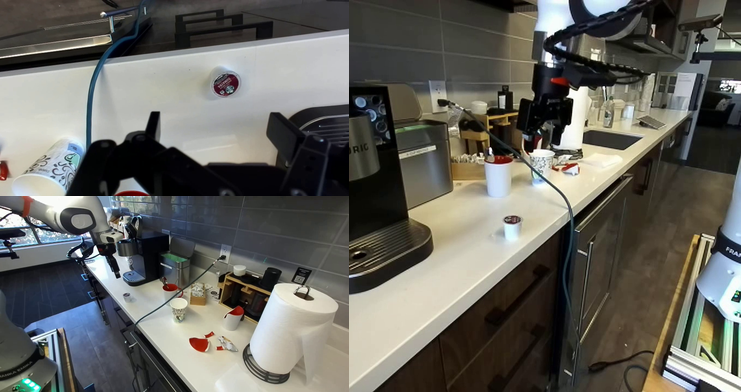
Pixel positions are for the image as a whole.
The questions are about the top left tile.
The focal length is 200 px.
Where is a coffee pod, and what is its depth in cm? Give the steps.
Location: (226, 83)
Edge pixels: (211, 82), (240, 81)
Size in pixels = sqrt((240 - 211)^2 + (82 - 81)^2) = 29 px
Real size ≈ 4.7 cm
Depth = focal length * real size / size in pixels = 200 * 4.7 / 29 = 32.4 cm
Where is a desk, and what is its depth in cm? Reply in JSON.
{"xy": [163, 90], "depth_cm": 38.0}
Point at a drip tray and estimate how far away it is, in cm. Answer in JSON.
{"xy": [330, 122], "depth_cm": 37.6}
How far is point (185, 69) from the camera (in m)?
0.362
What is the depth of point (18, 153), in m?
0.454
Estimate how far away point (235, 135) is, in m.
0.434
